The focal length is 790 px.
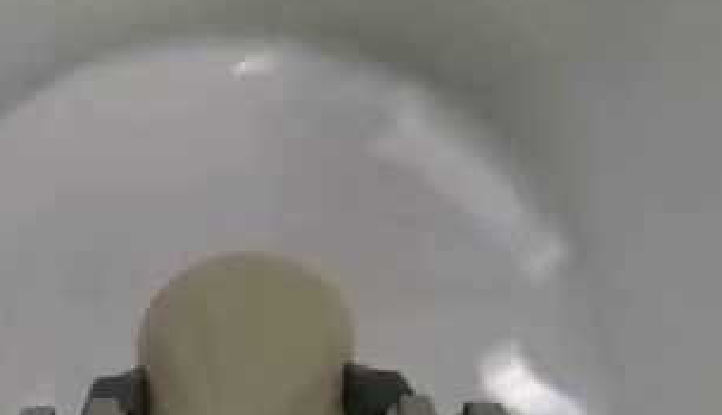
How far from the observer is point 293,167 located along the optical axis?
343 mm

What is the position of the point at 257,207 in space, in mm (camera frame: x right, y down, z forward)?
(-46, 0, 341)

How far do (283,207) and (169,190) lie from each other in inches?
1.99

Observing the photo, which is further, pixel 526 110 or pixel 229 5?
pixel 526 110

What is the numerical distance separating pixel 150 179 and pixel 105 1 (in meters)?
0.081

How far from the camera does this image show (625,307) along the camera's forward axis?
0.391 metres

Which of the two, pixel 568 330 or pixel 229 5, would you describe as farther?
pixel 568 330

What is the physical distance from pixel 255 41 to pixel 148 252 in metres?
0.101

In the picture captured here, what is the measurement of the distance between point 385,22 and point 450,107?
4.8 centimetres

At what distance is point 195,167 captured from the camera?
0.331 meters

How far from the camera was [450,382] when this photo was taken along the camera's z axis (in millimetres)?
366

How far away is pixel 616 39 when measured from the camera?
0.388 meters

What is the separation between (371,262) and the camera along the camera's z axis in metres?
0.355

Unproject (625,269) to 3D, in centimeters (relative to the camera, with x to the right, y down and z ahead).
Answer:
(12.0, 2.9, 39.1)

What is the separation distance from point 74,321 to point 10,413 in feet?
0.161

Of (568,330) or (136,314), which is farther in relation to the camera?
(568,330)

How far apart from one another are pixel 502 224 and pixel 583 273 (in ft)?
0.168

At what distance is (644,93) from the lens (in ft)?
1.285

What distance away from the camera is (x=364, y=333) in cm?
35.6

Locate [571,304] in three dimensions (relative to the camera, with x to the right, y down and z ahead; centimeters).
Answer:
(9.2, 4.4, 37.5)

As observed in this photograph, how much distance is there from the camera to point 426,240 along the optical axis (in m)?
0.359
